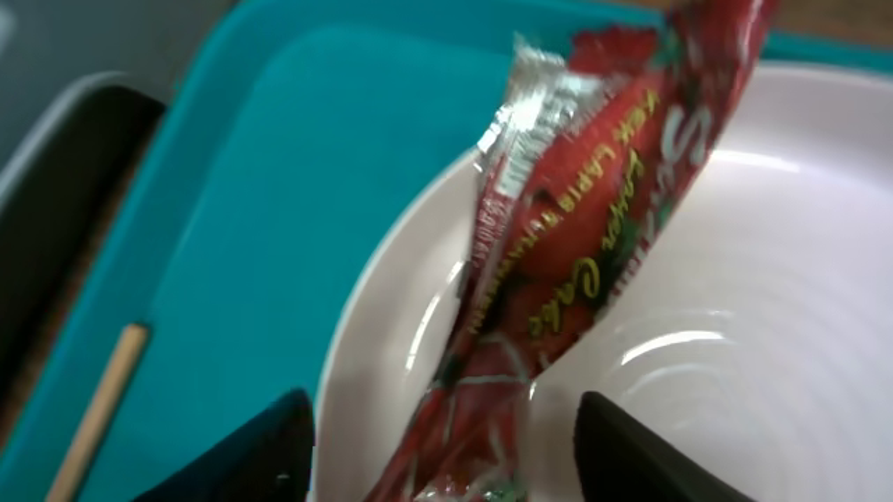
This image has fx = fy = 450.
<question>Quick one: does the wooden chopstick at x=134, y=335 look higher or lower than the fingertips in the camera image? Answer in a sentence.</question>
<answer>The wooden chopstick at x=134, y=335 is higher in the camera image.</answer>
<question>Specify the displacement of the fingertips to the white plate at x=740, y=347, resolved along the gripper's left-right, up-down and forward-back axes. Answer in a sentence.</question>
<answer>Along the gripper's own axes, the white plate at x=740, y=347 is offset from the fingertips by 7.3 cm right, 0.4 cm up and 1.9 cm forward.</answer>
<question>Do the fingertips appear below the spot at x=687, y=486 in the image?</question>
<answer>No.</answer>
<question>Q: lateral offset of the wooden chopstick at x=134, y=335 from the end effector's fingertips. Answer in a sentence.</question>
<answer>The side-to-side move that centers the gripper on the wooden chopstick at x=134, y=335 is 10.6 cm left.</answer>
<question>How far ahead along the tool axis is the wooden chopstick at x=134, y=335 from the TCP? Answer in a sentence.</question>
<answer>The approach-axis offset between the TCP and the wooden chopstick at x=134, y=335 is 5.5 cm.</answer>
